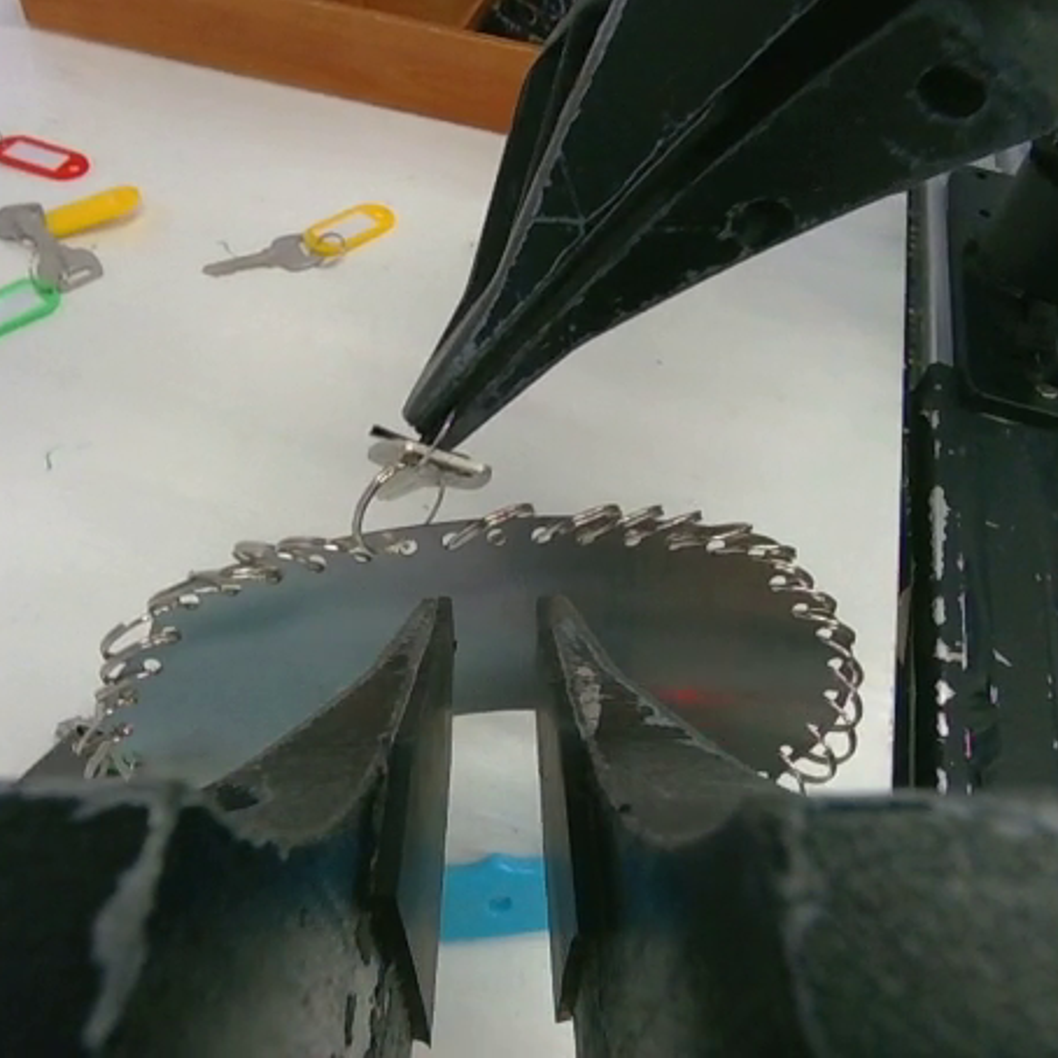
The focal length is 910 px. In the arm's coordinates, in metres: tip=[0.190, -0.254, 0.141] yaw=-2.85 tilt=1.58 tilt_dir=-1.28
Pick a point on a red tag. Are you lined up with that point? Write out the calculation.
Red tag: at (29, 154)
Spot straight below the gripper: (467, 872)
Error right in the image ≈ -0.220 m
Error up in the image ≈ 0.328 m
Image right, in the arm's axes = (cos(yaw), sin(yaw)) = (cos(-2.85), sin(-2.85)) = (-0.958, -0.287)
Image up, in the arm's axes = (-sin(yaw), cos(yaw)) = (0.287, -0.958)
Move = error right · image right + error up · image up = -0.220 · (-0.958, -0.287) + 0.328 · (0.287, -0.958) = (0.305, -0.251) m
New position = tip + move = (0.190, -0.254) + (0.305, -0.251) = (0.495, -0.505) m
Distance to move = √(0.305² + (-0.251)²) = 0.395 m
Lined up (within 0.02 m)? 0.395 ≥ 0.02, so no
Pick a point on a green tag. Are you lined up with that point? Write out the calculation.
Green tag: at (22, 301)
Spot straight below the gripper: (467, 872)
Error right in the image ≈ -0.188 m
Error up in the image ≈ 0.219 m
Image right, in the arm's axes = (cos(yaw), sin(yaw)) = (cos(-2.85), sin(-2.85)) = (-0.958, -0.287)
Image up, in the arm's axes = (-sin(yaw), cos(yaw)) = (0.287, -0.958)
Move = error right · image right + error up · image up = -0.188 · (-0.958, -0.287) + 0.219 · (0.287, -0.958) = (0.243, -0.156) m
New position = tip + move = (0.190, -0.254) + (0.243, -0.156) = (0.433, -0.410) m
Distance to move = √(0.243² + (-0.156)²) = 0.289 m
Lined up (within 0.02 m)? 0.289 ≥ 0.02, so no
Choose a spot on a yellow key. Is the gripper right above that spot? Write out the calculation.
Yellow key: at (110, 206)
Spot straight below the gripper: (467, 872)
Error right in the image ≈ -0.167 m
Error up in the image ≈ 0.282 m
Image right, in the arm's axes = (cos(yaw), sin(yaw)) = (cos(-2.85), sin(-2.85)) = (-0.958, -0.287)
Image up, in the arm's axes = (-sin(yaw), cos(yaw)) = (0.287, -0.958)
Move = error right · image right + error up · image up = -0.167 · (-0.958, -0.287) + 0.282 · (0.287, -0.958) = (0.241, -0.222) m
New position = tip + move = (0.190, -0.254) + (0.241, -0.222) = (0.431, -0.476) m
Distance to move = √(0.241² + (-0.222)²) = 0.328 m
Lined up (within 0.02 m)? 0.328 ≥ 0.02, so no
